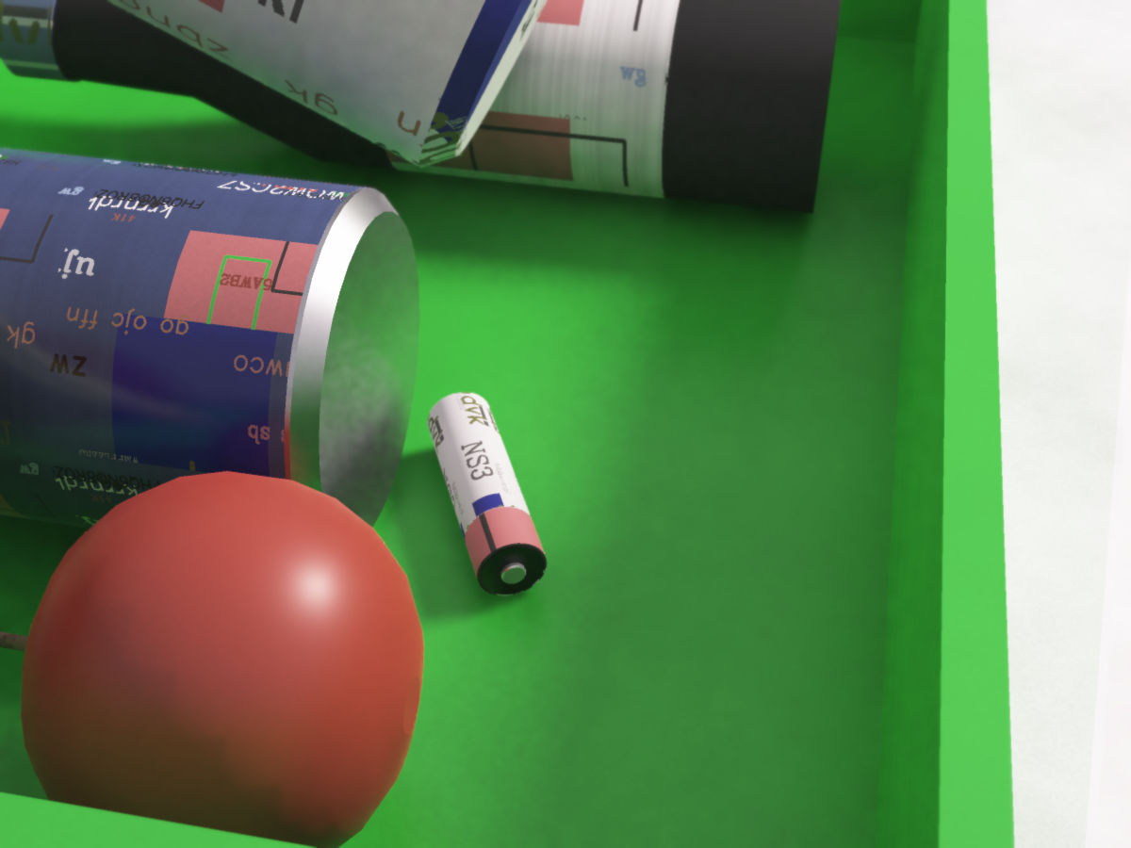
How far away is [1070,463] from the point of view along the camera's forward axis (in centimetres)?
34.5

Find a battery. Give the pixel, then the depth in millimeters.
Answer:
[485,496], 310 millimeters

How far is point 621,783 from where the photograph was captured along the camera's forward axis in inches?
10.74

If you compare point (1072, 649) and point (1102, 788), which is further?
point (1102, 788)

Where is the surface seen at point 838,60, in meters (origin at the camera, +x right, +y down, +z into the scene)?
(0.088, -0.117, 0.493)

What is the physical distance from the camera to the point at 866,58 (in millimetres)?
494

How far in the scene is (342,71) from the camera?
32.0 centimetres

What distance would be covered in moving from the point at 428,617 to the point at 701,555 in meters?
0.058

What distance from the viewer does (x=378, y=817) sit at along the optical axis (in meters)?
0.267

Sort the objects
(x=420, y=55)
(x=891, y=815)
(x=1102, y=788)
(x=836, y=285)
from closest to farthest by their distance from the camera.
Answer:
(x=891, y=815), (x=420, y=55), (x=836, y=285), (x=1102, y=788)

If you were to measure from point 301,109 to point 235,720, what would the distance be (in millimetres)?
229

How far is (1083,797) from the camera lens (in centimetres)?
27.4

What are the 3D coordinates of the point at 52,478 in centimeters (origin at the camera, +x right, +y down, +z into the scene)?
(-9.5, 1.0, 28.4)

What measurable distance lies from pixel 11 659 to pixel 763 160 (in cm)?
21.5

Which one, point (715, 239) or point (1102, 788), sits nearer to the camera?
point (715, 239)

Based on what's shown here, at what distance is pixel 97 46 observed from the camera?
0.425 metres

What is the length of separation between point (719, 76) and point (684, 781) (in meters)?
0.187

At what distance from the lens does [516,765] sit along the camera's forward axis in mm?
276
